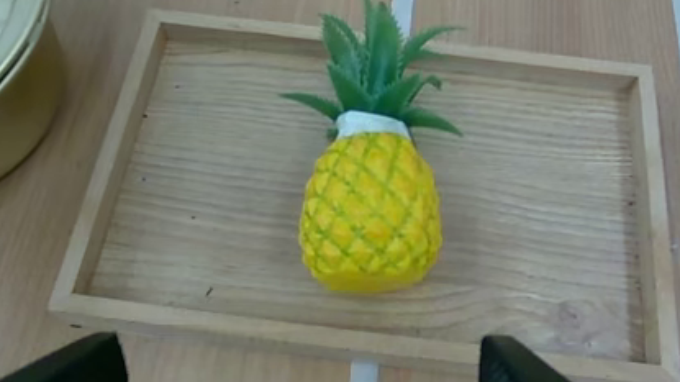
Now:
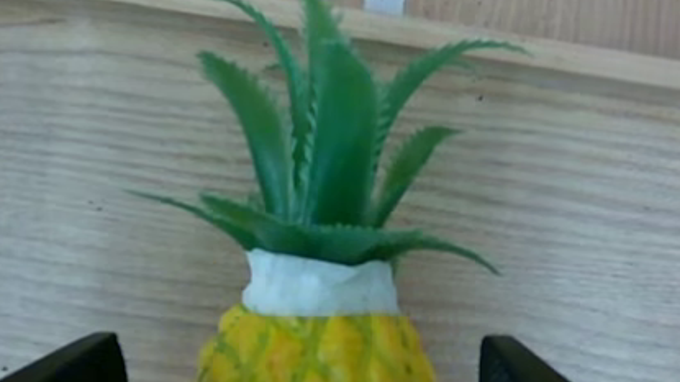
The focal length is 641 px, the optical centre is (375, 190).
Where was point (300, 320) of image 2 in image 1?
[366, 133]
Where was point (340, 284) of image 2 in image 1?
[384, 122]
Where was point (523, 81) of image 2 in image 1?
[475, 72]
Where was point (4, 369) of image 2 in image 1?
[193, 218]
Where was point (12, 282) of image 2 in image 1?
[197, 174]
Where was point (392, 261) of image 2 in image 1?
[408, 126]
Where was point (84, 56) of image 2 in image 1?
[239, 66]
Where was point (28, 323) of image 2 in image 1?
[206, 194]
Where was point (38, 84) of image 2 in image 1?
[214, 79]
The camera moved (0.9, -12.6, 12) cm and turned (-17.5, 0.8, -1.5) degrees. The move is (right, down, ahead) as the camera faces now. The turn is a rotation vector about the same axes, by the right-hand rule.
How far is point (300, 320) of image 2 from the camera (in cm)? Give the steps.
Match in image 1: (366, 133)
Lens distortion: small
Without the rotation = (366, 133) rotated by (17.5, -0.8, 1.5) degrees = (360, -77)
Disparity in y = -77 - 320 = -397 px
Pixels from centre = -77 - 190 = -267 px
Depth = (focal length × move down - pixels from centre × move ahead) / disparity = (641 × (-12.6) - (-267) × 12) / (-397) = (-8076.6 - (-3204)) / (-397) = -4872.6 / (-397) = 12.3 cm
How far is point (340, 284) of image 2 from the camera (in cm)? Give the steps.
Match in image 1: (384, 122)
Lens distortion: small
Without the rotation = (384, 122) rotated by (17.5, -0.8, 1.5) degrees = (380, -89)
Disparity in y = -89 - 284 = -373 px
Pixels from centre = -89 - 190 = -279 px
Depth = (focal length × move down - pixels from centre × move ahead) / disparity = (641 × (-12.6) - (-279) × 12) / (-373) = (-8076.6 - (-3348)) / (-373) = -4728.6 / (-373) = 12.7 cm
